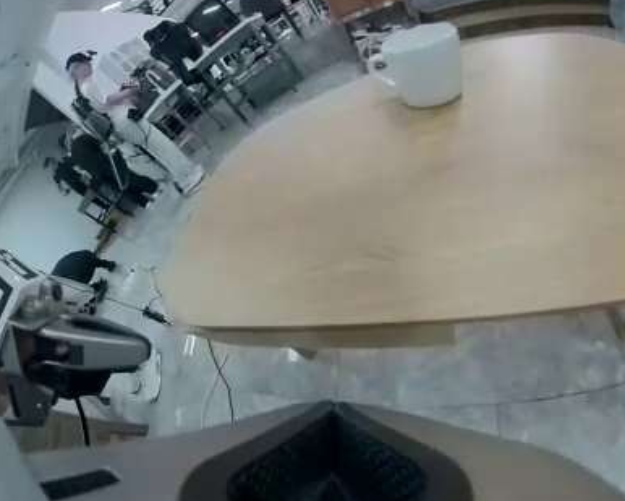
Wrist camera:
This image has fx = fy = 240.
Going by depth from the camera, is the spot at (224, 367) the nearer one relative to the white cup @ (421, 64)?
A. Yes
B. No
B.

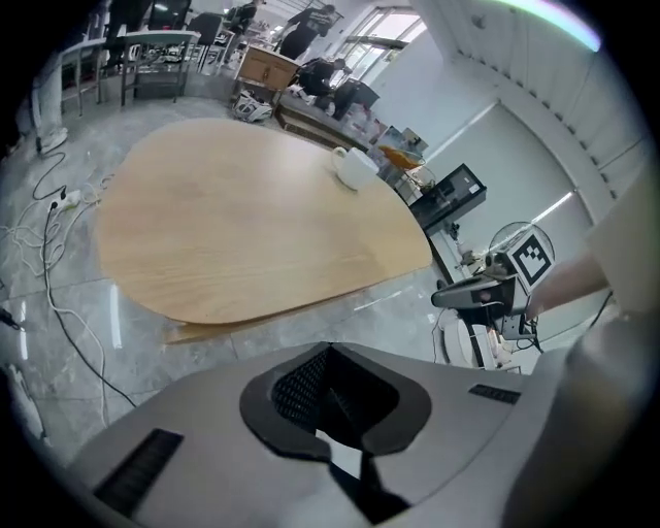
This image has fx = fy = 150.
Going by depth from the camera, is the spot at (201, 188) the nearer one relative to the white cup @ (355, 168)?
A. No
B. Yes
B.

